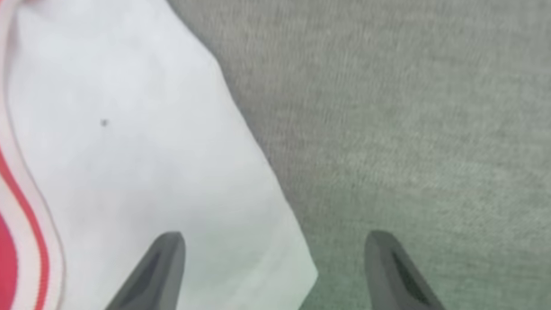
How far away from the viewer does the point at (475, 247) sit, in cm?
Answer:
13.2 centimetres
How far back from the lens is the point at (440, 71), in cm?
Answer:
14.1 centimetres
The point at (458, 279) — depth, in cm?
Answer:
13.1 centimetres
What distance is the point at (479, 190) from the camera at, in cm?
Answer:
13.4 centimetres
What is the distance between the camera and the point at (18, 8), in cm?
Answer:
13.0 centimetres
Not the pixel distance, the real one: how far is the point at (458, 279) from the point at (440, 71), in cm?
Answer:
6.4 centimetres
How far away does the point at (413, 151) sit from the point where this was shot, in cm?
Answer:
13.7 centimetres
